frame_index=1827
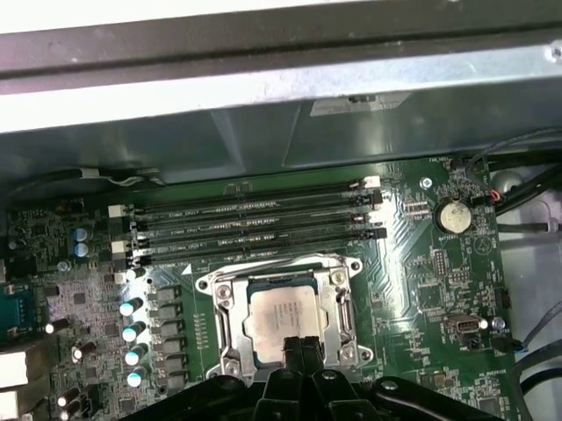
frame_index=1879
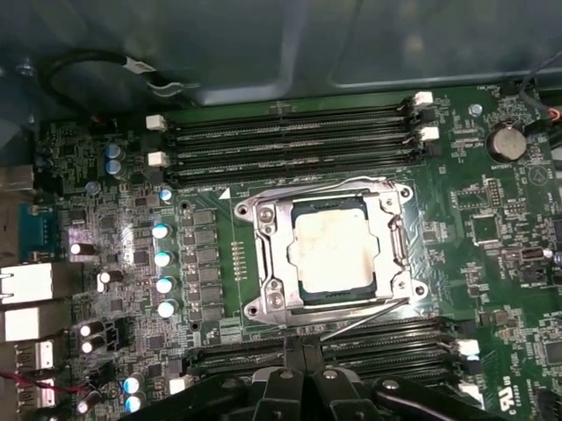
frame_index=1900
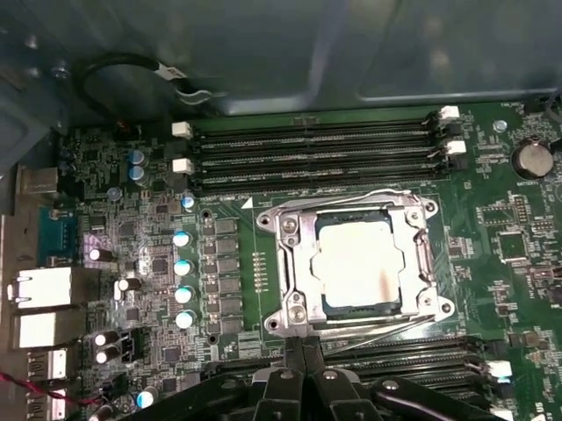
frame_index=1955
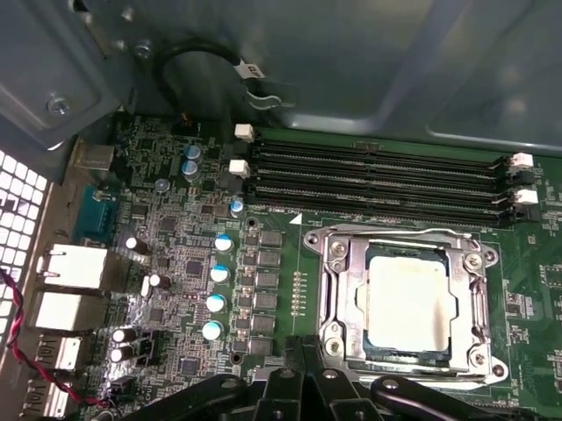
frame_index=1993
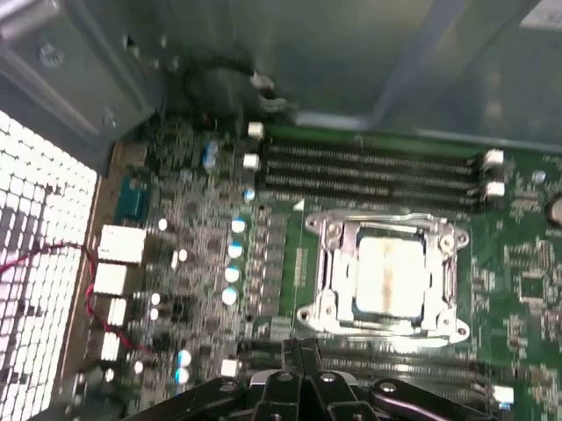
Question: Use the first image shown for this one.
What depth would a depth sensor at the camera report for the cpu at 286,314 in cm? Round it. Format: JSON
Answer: {"estimate_cm": 21}

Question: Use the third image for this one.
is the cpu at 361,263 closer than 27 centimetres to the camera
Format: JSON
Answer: {"estimate": true}

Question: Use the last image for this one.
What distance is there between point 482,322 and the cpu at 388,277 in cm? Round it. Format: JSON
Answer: {"estimate_cm": 7}

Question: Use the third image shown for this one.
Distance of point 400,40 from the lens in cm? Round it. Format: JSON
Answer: {"estimate_cm": 15}

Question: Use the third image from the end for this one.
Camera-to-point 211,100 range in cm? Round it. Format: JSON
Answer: {"estimate_cm": 19}

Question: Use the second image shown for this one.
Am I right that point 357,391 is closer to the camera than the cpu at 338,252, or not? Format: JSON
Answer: {"estimate": true}

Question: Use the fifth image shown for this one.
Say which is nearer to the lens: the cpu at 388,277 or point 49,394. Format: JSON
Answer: {"estimate": "point 49,394"}

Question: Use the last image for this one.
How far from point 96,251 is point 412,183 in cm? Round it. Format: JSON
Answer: {"estimate_cm": 19}

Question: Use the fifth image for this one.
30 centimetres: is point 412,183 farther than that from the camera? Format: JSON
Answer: {"estimate": false}

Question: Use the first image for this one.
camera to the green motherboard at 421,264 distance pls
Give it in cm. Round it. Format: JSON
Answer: {"estimate_cm": 22}

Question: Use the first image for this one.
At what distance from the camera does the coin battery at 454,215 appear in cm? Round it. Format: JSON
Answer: {"estimate_cm": 22}

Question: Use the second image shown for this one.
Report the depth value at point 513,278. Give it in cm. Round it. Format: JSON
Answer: {"estimate_cm": 20}

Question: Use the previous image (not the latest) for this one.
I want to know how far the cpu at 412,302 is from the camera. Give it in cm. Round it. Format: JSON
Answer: {"estimate_cm": 17}

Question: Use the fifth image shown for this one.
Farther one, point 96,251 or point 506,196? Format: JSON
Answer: {"estimate": "point 506,196"}

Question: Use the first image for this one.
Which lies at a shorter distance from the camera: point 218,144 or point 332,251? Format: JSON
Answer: {"estimate": "point 218,144"}

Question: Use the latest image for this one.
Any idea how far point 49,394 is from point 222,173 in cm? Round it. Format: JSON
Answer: {"estimate_cm": 14}

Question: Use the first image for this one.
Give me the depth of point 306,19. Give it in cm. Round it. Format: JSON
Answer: {"estimate_cm": 7}

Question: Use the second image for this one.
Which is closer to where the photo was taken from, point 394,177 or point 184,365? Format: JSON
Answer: {"estimate": "point 184,365"}

